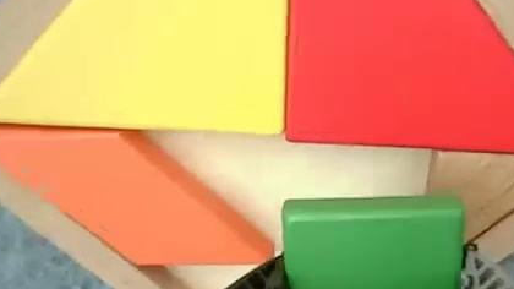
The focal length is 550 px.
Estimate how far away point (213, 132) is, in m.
0.131
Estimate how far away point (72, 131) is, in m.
0.124
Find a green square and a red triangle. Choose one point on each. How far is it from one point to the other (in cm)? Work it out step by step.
Green square: pixel (373, 265), depth ≈ 11.7 cm
Red triangle: pixel (400, 63), depth ≈ 11.6 cm
Offset in the image plane ≈ 4.3 cm
Depth offset = 11.7 - 11.6 = 0.1 cm
Total distance = √(offset in the image plane² + depth offset²) = √(4.3² + 0.1²) = 4.3 cm
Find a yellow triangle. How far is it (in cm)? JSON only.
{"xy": [169, 42], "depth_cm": 11.4}
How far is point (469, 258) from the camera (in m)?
0.116
